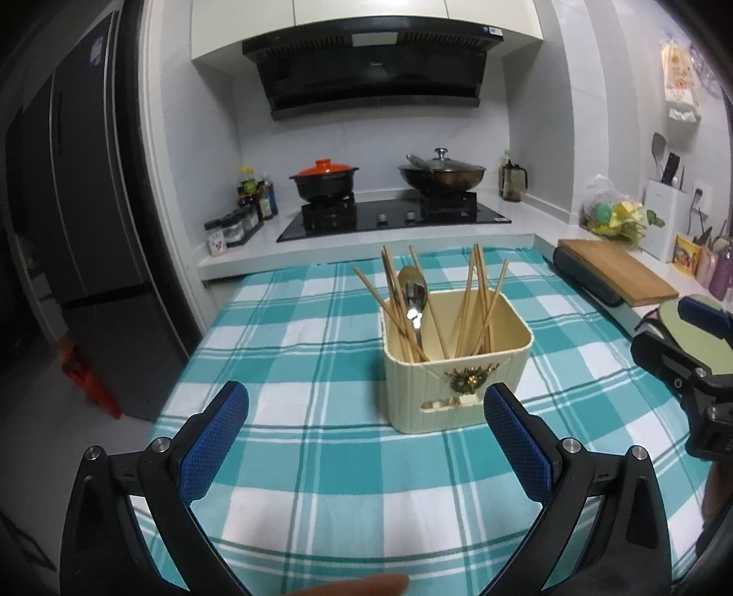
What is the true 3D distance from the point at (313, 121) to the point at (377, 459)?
123.8 cm
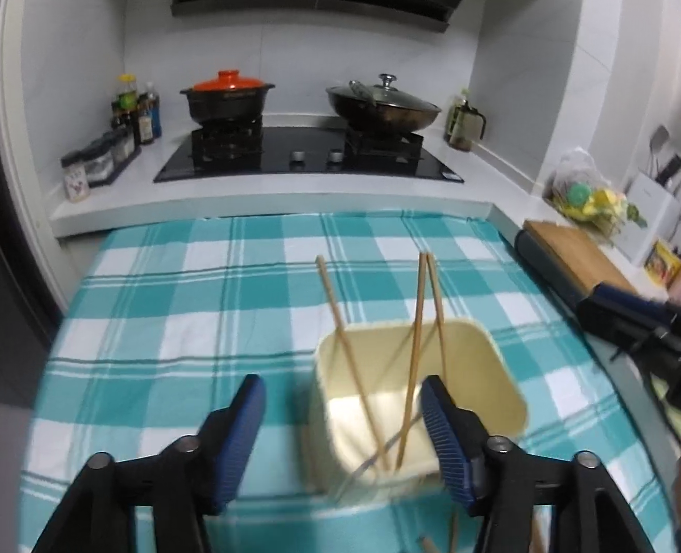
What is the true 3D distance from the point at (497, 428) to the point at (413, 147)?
76.6 cm
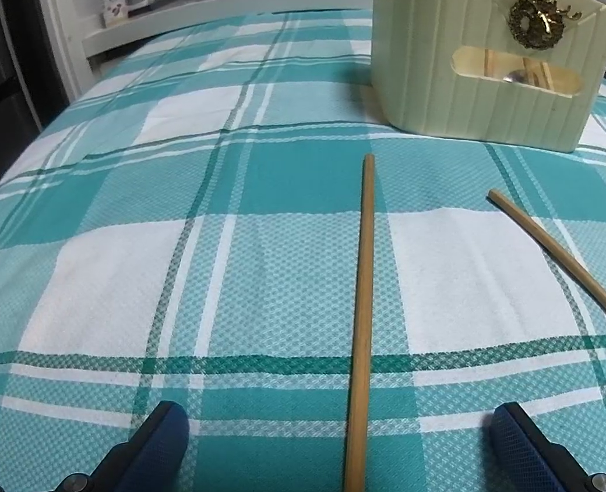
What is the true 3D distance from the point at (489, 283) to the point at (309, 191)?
9.6 cm
